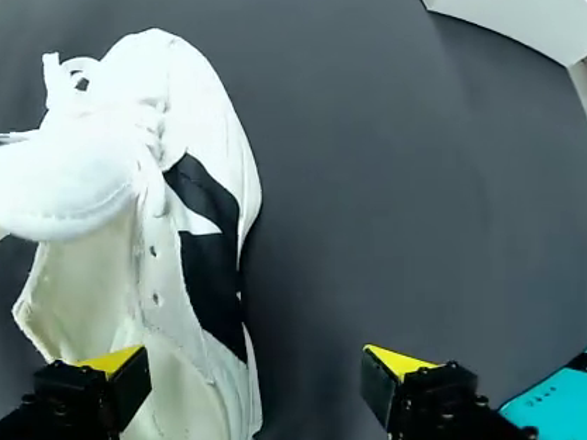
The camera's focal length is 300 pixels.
What distance is the spot at pixel x=435, y=180 from the camera at?
Answer:
8.1 in
How far would I have to move to get from the spot at pixel x=438, y=222 to the spot at pixel x=401, y=412 in a straight line?
Answer:
6.2 in
Find the depth of the spot at pixel x=26, y=374.
Answer:
5.9 in
For this image, determine the depth of the spot at pixel x=401, y=412.
Answer:
2.9 in
What is the depth value of the spot at pixel x=130, y=408?
Answer:
2.9 in
State how much farther from the camera the spot at pixel x=306, y=272 is than the spot at pixel x=137, y=401.
Answer:
4.3 in
Say the depth of the spot at pixel x=438, y=222.
Answer:
8.0 in
